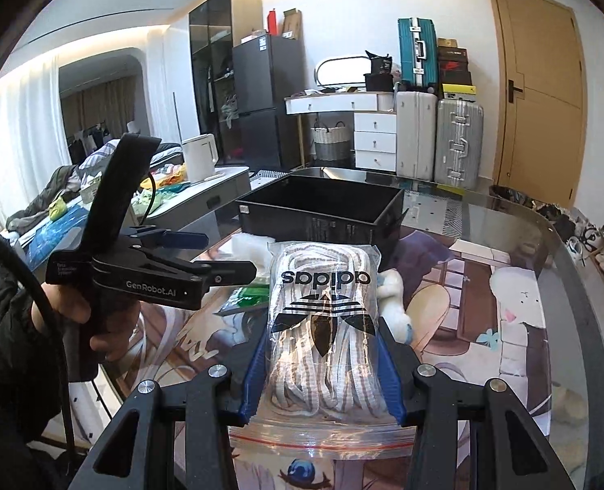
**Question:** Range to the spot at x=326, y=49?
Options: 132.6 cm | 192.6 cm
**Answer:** 192.6 cm

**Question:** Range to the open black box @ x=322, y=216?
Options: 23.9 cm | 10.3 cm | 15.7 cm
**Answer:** 23.9 cm

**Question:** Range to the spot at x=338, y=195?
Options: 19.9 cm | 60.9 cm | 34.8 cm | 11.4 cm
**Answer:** 34.8 cm

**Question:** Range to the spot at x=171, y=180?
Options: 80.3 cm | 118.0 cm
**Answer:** 118.0 cm

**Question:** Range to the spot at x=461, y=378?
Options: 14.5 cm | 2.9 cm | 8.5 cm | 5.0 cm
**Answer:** 14.5 cm

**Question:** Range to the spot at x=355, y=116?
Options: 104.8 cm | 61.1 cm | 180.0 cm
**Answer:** 180.0 cm

